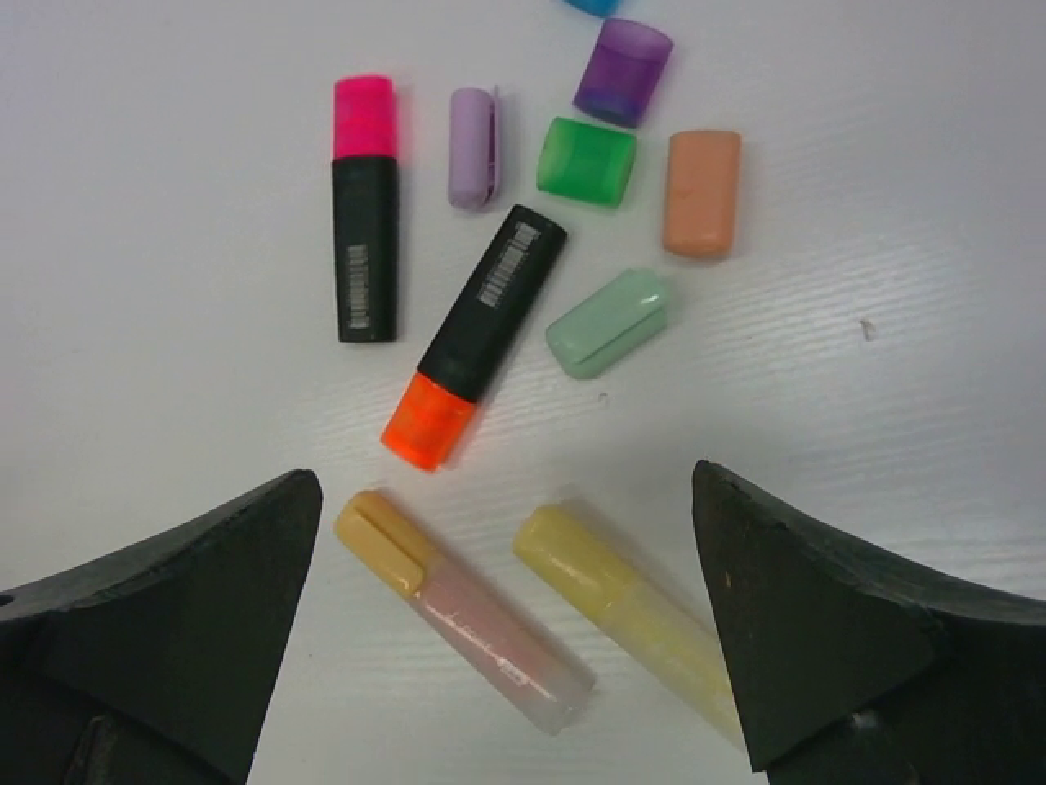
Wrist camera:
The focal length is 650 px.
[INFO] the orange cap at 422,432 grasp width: 2.6 cm
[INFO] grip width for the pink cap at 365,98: 2.3 cm
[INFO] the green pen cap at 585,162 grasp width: 3.2 cm
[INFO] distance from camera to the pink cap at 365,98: 25.0 cm
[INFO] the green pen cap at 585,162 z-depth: 22.7 cm
